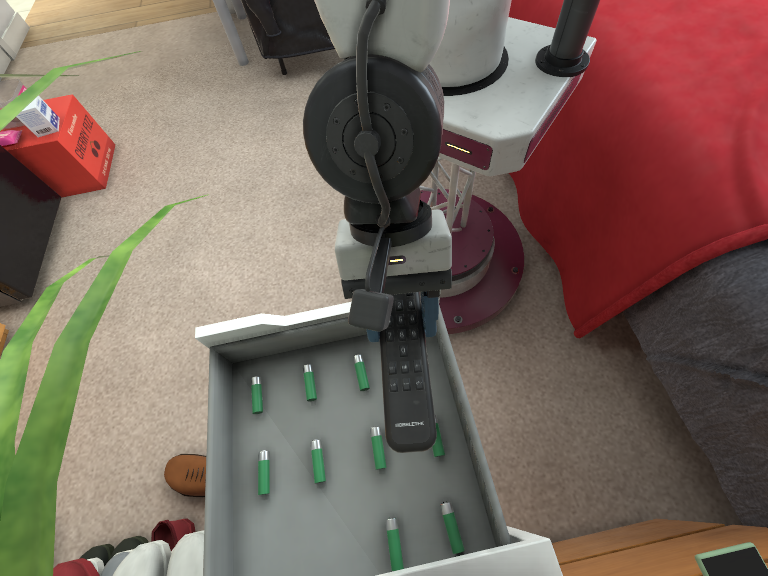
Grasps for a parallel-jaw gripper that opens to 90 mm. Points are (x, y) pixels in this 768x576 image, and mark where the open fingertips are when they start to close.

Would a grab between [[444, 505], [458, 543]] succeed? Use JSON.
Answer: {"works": false, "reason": "too_narrow"}

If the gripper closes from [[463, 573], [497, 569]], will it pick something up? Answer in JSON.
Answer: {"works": false, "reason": "misses"}

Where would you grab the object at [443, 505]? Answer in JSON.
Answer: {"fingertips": [[436, 529], [466, 521]]}

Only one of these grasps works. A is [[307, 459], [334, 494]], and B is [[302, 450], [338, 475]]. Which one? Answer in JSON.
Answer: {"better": "B", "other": "slips"}

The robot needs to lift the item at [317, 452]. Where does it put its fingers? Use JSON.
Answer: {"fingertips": [[305, 464], [333, 458]]}

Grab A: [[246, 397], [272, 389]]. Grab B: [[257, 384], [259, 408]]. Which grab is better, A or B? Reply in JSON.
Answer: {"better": "A", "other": "too_narrow"}

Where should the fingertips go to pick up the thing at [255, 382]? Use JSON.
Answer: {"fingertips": [[246, 398], [270, 393]]}

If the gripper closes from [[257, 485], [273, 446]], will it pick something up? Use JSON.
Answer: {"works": false, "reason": "slips"}

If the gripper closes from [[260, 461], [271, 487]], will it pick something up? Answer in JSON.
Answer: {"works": false, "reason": "too_narrow"}

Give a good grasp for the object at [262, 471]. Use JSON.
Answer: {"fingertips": [[252, 475], [279, 470]]}

